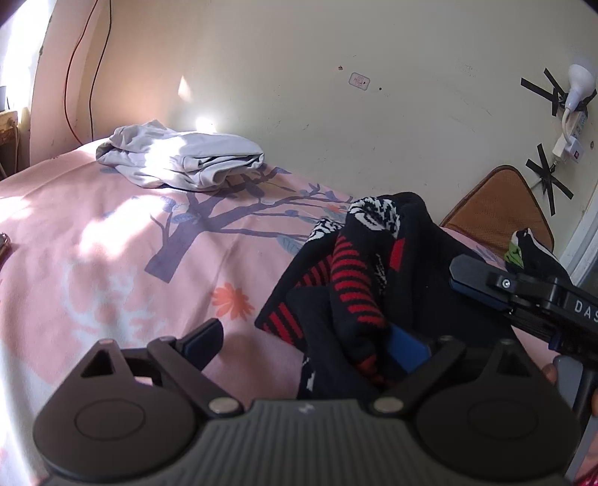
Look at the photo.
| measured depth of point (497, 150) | 45.3 centimetres |
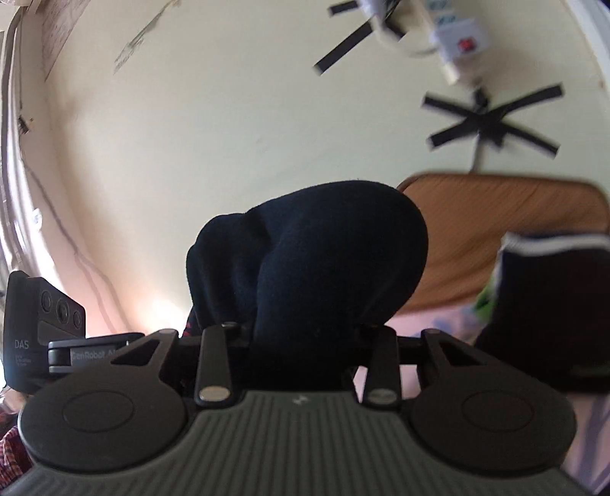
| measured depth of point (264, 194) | 45.1 centimetres |
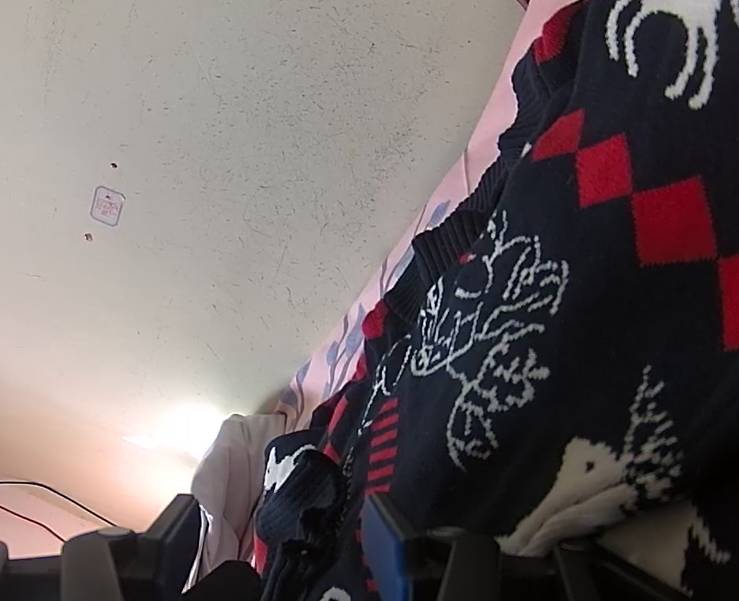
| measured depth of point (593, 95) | 14.5 centimetres |
